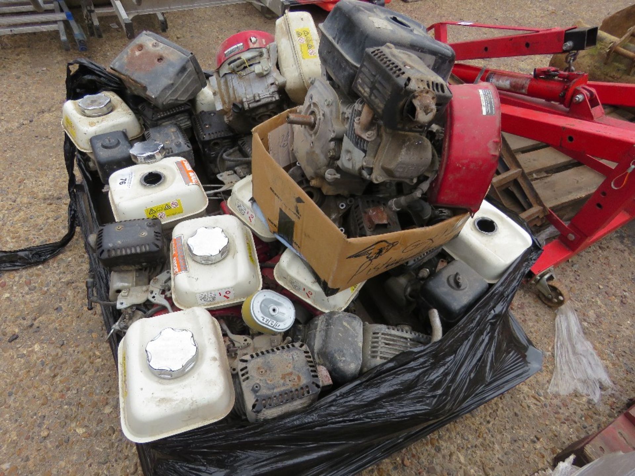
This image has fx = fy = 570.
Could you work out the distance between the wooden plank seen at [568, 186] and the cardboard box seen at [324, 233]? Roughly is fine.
~1.05 meters
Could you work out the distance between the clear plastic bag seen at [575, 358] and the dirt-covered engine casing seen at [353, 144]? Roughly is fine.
~0.90 meters
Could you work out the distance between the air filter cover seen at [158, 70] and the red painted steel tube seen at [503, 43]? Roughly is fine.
~1.06 meters
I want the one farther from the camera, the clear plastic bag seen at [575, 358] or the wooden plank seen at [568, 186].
That's the wooden plank.
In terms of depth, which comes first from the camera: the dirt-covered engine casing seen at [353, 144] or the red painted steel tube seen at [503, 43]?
The dirt-covered engine casing is in front.
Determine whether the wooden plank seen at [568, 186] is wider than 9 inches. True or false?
False.
